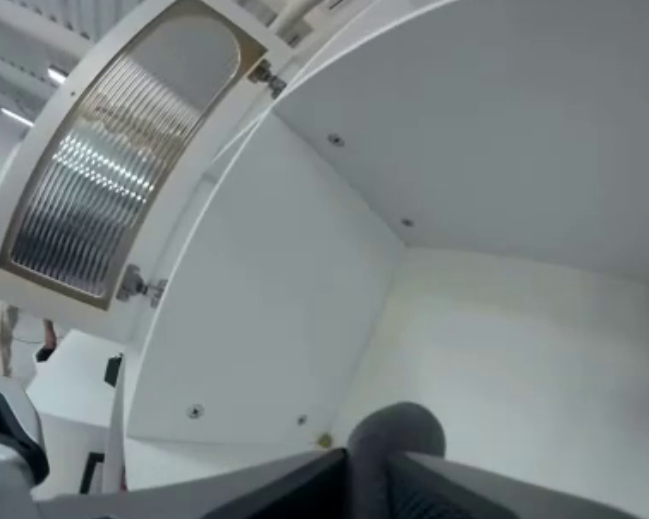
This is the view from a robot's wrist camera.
Which is nearer in depth, pixel column 536, row 119 or pixel column 550, row 299?
I'd say pixel column 536, row 119.
How much distance separates the camera from pixel column 174, row 195 in centimetres?
Pixel column 174, row 195 sits about 43.6 centimetres away.
How far away does pixel column 194, row 353 sit from the point where this was shot in centimetres?
Somewhere near 20.5 centimetres.
Measure the straight-line distance from pixel column 550, row 299 to pixel column 315, row 167. Give it in centimetres.
Around 26.5 centimetres, point to point.
